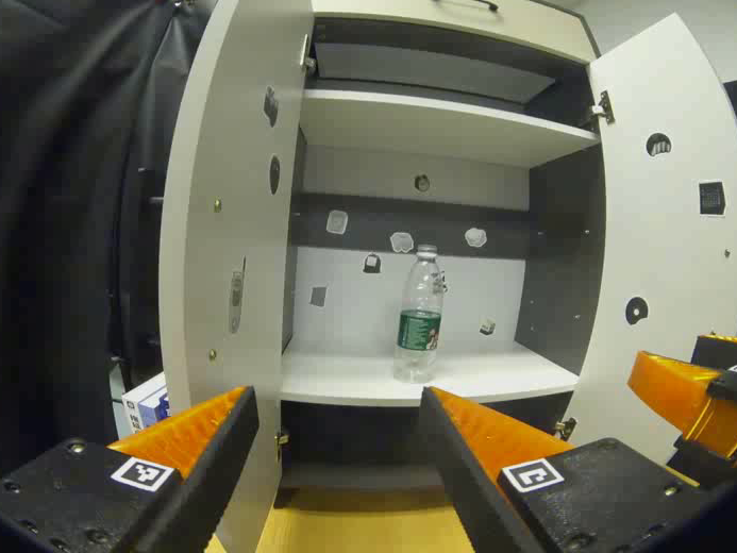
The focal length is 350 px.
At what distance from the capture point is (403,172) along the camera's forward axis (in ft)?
2.121

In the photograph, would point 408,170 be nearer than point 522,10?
No

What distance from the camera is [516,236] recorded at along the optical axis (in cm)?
68.2

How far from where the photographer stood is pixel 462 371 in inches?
21.11

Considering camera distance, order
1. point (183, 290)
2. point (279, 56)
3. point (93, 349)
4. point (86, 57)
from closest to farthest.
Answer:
1. point (183, 290)
2. point (279, 56)
3. point (86, 57)
4. point (93, 349)

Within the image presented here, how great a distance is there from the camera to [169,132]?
1.964 ft

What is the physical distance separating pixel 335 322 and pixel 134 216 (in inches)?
19.53

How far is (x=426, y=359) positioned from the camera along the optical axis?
1.580 feet

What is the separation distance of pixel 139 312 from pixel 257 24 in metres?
0.685

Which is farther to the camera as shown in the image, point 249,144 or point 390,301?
point 390,301

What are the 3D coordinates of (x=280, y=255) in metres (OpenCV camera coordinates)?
(-0.091, -0.023, 0.340)

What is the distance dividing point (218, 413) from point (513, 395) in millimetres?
440

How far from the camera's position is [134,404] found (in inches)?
15.39

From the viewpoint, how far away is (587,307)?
1.527ft

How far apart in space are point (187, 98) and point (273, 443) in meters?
0.407

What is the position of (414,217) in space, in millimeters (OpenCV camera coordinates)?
(91, -130, 657)

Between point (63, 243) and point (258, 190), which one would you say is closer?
point (258, 190)

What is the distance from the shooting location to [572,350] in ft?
1.613

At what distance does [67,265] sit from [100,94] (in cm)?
39.6

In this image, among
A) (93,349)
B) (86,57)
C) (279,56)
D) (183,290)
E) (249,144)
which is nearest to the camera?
(183,290)

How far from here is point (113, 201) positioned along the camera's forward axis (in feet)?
1.770

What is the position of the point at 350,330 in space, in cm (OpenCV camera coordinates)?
(-3.5, 12.3, 67.2)

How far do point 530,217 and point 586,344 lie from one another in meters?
0.349
